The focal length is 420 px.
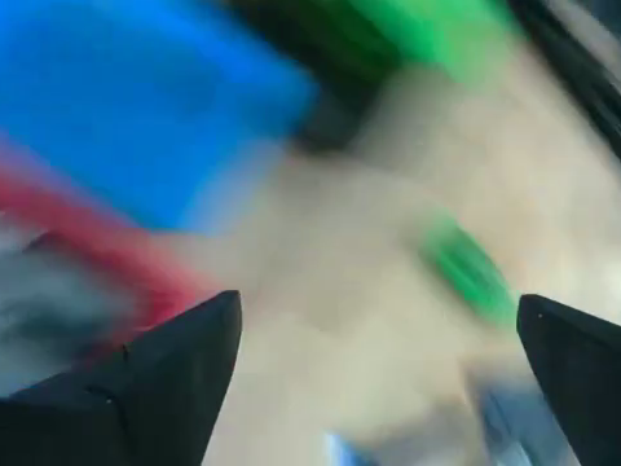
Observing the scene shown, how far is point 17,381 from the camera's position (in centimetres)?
16.1

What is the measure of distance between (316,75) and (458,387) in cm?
25.8

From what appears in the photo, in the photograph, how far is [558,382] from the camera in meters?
0.086

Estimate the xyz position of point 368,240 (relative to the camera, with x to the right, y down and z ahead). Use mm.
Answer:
(42, 5, 302)

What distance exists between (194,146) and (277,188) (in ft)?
0.188

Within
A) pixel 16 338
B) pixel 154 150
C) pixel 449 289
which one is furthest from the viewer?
pixel 449 289

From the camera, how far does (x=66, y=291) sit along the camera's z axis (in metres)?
0.181

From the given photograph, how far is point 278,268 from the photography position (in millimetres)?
269

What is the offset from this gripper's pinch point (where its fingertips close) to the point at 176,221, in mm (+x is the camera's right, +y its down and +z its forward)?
(-84, -25, 103)

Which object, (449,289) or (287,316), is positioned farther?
(449,289)

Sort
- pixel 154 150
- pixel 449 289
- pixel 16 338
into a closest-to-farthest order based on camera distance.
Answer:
pixel 16 338, pixel 154 150, pixel 449 289

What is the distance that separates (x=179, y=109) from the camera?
0.865 ft

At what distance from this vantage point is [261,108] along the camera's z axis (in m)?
0.263

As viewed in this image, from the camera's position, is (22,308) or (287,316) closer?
(22,308)

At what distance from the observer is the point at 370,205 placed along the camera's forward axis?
1.020 ft

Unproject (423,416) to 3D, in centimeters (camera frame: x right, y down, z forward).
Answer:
(8.0, 12.9, 28.7)

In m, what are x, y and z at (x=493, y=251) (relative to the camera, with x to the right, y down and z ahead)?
(0.161, 0.017, 0.355)

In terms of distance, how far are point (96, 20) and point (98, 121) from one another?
0.063 metres

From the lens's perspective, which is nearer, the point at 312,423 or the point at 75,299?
the point at 75,299

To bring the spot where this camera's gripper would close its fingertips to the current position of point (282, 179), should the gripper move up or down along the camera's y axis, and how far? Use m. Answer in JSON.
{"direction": "up", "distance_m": 0.056}

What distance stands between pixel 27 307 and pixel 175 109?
14.1cm

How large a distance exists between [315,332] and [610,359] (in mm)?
208

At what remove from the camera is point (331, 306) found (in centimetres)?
27.8

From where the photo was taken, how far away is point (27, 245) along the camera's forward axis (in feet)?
0.597

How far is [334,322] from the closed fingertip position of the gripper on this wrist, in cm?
17.2

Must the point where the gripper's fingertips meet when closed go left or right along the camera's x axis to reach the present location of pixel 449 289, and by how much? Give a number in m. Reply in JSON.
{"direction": "right", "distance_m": 0.091}

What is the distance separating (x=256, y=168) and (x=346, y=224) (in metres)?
0.073
